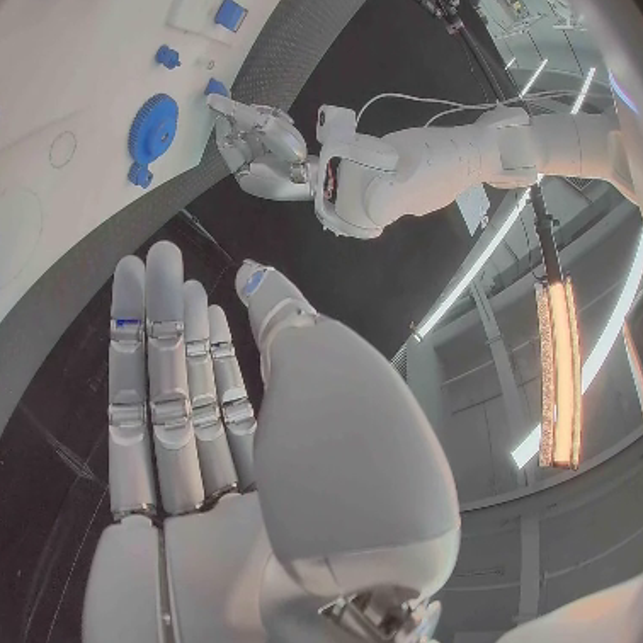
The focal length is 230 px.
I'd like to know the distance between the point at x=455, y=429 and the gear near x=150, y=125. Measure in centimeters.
It's about 351.1 centimeters.
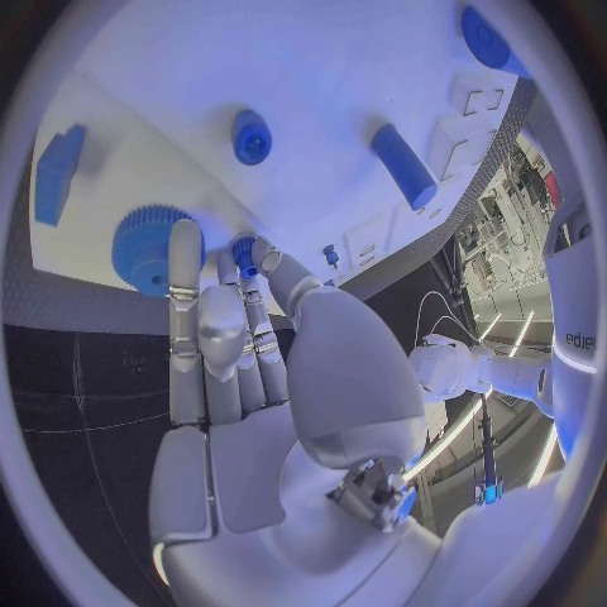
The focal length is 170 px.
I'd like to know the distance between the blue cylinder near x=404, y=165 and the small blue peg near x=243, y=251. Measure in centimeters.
It's about 10.9 centimeters.
